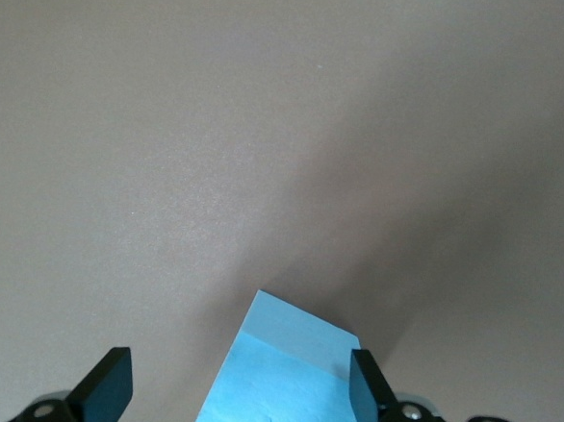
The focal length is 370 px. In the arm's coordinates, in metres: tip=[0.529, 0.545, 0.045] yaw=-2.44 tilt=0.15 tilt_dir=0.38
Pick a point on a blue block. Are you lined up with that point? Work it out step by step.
Blue block: at (280, 388)
Where the gripper would land: (244, 356)
Offset right in the image ≈ 0.017 m
Offset up in the image ≈ -0.006 m
Image right, in the arm's axes = (cos(yaw), sin(yaw)) = (cos(-2.44), sin(-2.44)) = (-0.764, -0.645)
Image up, in the arm's axes = (-sin(yaw), cos(yaw)) = (0.645, -0.764)
Move = offset right × image right + offset up × image up = 0.017 × (-0.764, -0.645) + (-0.006) × (0.645, -0.764) = (-0.017, -0.006) m
Goal = tip + move = (0.529, 0.545) + (-0.017, -0.006) = (0.512, 0.539) m
Length of the move = √((-0.017)² + (-0.006)²) = 0.018 m
Lined up (within 0.02 m)? 0.018 < 0.02, so yes
